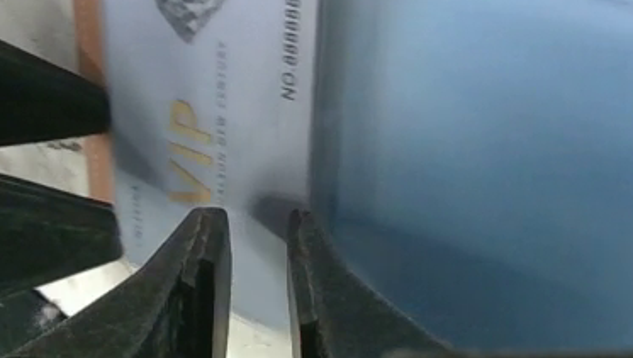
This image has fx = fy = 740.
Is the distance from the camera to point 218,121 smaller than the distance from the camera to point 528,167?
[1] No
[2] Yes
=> [1]
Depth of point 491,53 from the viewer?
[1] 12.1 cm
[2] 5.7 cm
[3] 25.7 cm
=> [1]
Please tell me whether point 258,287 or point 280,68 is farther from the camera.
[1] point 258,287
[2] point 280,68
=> [1]
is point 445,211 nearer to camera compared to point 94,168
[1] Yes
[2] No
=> [1]
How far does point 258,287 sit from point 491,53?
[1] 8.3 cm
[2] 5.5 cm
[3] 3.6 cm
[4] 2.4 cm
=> [1]
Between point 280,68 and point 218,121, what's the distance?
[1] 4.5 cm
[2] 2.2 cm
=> [2]
